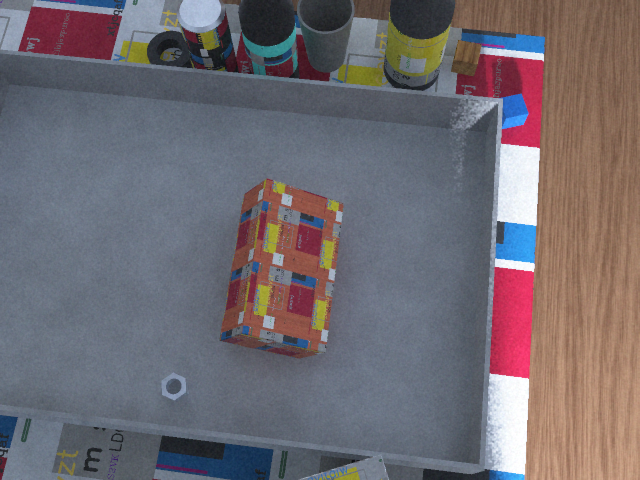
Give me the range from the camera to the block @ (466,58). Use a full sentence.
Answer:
The camera's distance to the block @ (466,58) comes out to 929 mm.
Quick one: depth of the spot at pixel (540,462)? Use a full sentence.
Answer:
The estimated depth of the spot at pixel (540,462) from the camera is 1406 mm.
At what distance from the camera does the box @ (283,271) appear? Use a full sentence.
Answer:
The distance between the lens and the box @ (283,271) is 786 mm.
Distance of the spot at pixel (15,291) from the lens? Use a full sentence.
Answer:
The depth of the spot at pixel (15,291) is 869 mm.
